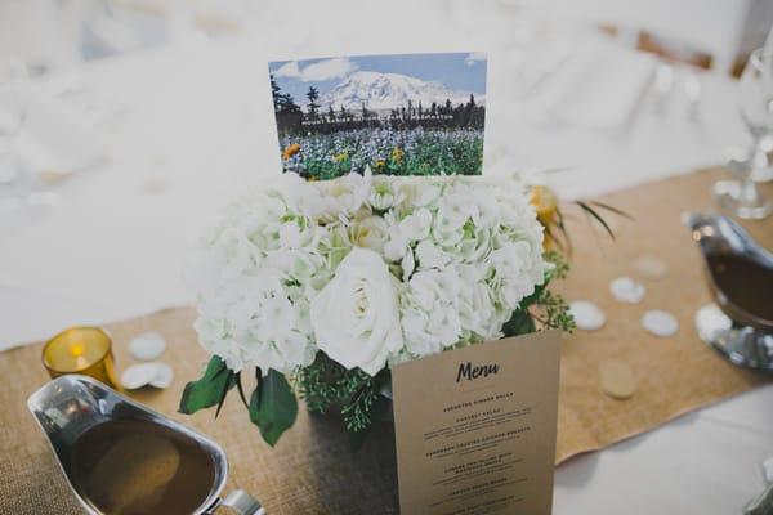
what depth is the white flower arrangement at ~66.1 cm
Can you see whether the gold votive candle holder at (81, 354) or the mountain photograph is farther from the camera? The gold votive candle holder
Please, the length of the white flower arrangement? ~24.0 cm
